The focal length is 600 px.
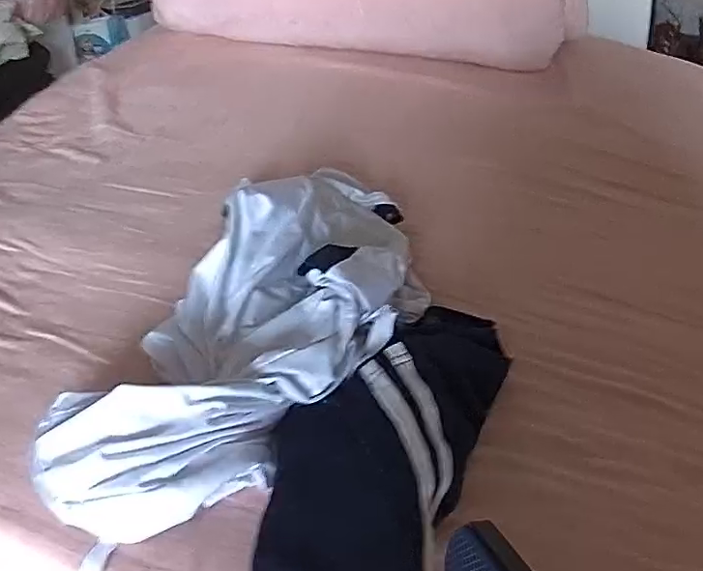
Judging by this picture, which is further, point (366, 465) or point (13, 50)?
point (13, 50)

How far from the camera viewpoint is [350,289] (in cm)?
41.7

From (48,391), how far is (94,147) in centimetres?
46.4

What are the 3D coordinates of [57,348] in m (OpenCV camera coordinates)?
(-0.244, 0.051, 0.461)

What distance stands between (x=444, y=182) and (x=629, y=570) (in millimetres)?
457

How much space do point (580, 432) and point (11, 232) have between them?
0.61m

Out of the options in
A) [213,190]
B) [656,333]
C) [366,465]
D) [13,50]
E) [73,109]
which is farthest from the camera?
[13,50]

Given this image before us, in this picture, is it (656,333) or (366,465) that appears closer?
(366,465)

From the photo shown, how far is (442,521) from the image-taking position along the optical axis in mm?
347

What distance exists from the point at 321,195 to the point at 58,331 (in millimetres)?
261

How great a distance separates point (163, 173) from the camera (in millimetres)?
698

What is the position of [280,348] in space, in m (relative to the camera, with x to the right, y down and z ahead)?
(-0.045, 0.041, 0.388)

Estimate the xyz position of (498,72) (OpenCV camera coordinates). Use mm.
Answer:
(270, -366, 991)

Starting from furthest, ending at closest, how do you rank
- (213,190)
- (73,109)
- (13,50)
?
(13,50)
(73,109)
(213,190)

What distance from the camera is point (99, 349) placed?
0.46 meters

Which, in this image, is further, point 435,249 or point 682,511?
point 435,249

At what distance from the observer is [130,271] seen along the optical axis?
0.54 m

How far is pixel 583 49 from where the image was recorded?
45.73 inches

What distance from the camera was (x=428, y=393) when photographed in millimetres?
358

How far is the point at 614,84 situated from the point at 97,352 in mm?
981

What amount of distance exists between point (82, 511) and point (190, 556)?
7.0cm

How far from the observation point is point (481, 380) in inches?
16.15

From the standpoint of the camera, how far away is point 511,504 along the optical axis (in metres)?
0.36
